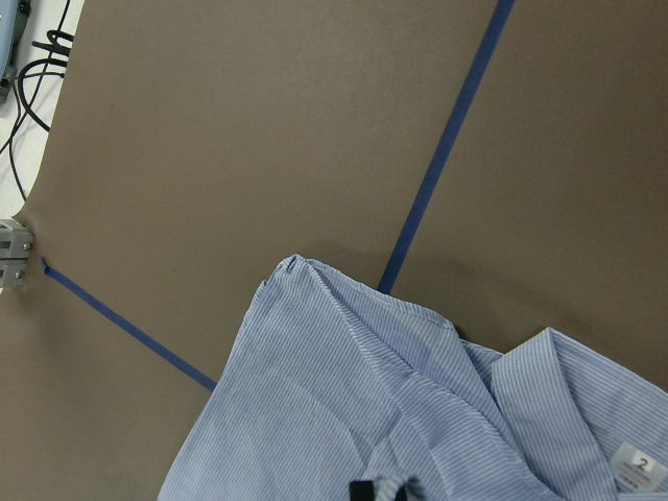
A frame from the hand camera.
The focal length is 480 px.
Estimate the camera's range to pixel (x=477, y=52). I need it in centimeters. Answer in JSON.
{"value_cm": 32.0}
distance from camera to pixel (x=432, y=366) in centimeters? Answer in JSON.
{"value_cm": 31.9}
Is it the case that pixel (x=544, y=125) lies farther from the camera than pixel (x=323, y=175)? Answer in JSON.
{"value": false}
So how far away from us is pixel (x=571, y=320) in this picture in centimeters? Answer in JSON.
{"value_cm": 29.7}
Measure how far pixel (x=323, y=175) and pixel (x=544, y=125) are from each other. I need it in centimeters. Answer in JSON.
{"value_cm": 15.8}
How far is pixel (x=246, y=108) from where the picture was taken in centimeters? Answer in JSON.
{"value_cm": 40.1}
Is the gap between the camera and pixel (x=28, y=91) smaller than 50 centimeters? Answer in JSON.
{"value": false}
